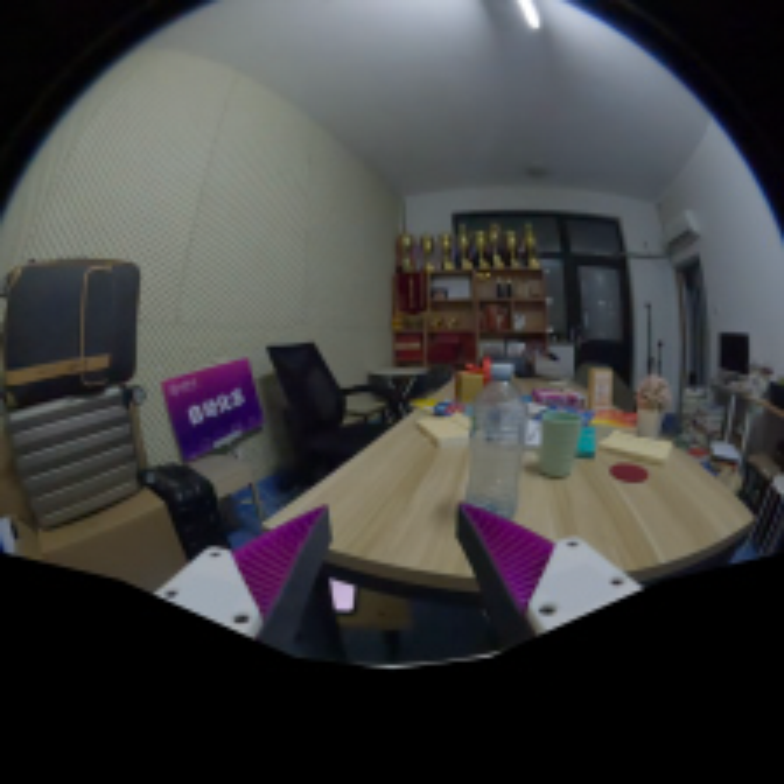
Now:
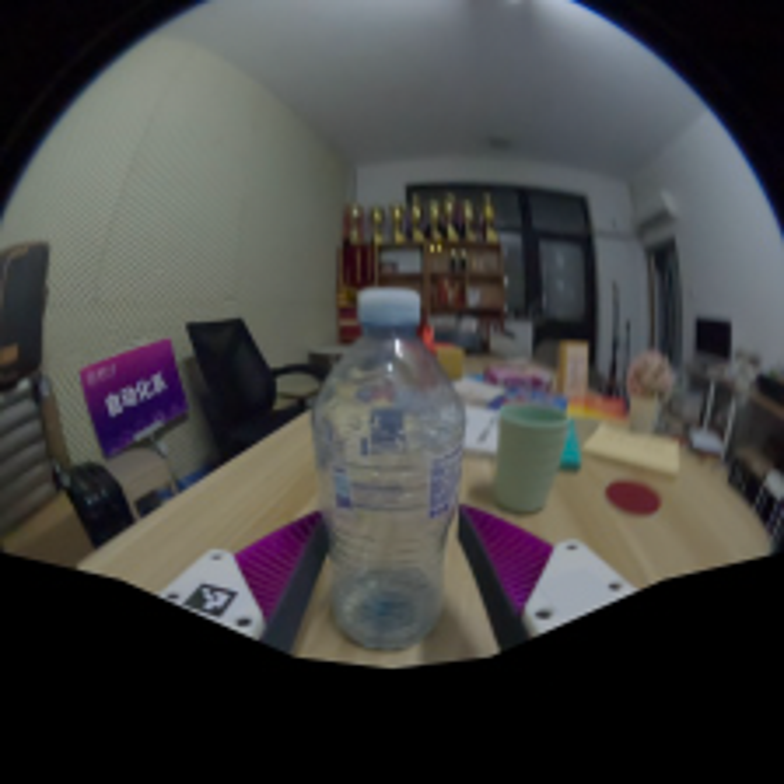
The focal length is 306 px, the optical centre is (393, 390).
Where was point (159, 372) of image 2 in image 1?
[238, 388]
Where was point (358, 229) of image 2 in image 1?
[410, 257]
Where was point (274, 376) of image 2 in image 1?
[344, 395]
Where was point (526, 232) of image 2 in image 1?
[566, 257]
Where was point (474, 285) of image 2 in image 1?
[519, 310]
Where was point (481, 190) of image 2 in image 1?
[522, 218]
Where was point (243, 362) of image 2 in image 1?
[317, 381]
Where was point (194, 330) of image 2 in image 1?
[274, 352]
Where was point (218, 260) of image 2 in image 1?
[289, 289]
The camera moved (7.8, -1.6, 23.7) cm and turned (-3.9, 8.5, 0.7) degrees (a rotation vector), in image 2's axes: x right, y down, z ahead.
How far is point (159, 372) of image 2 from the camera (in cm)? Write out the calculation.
Same point in image 1: (238, 388)
Lens distortion: too large to triangulate
Depth by eye ≈ 122.1 cm
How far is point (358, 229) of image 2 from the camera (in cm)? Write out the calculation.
Same point in image 1: (410, 257)
Lens distortion: too large to triangulate
Depth by eye ≈ 326.5 cm
